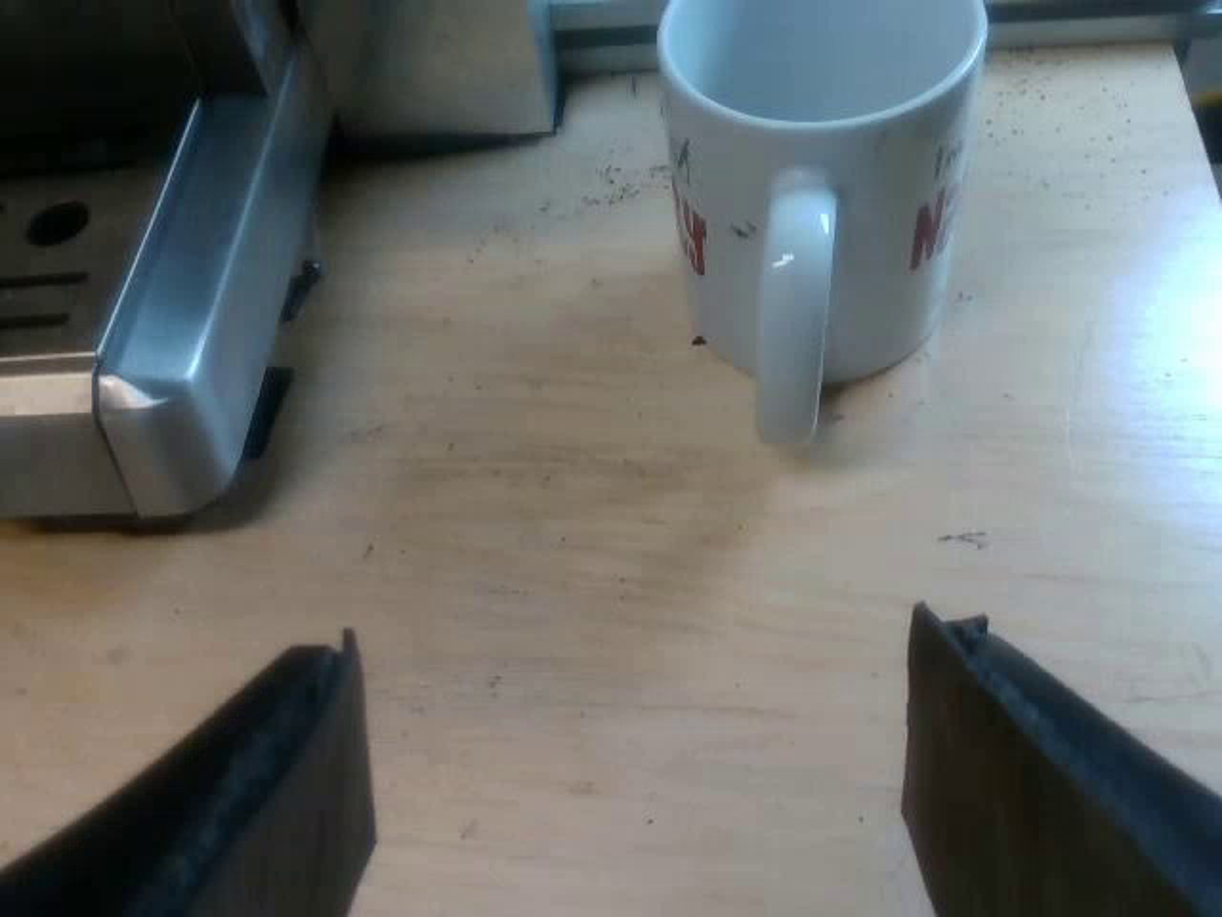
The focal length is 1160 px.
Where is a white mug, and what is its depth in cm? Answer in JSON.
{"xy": [821, 172], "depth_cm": 27.9}
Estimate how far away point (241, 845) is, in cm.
7.9
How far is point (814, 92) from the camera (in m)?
0.349
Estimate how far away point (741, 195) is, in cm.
29.4
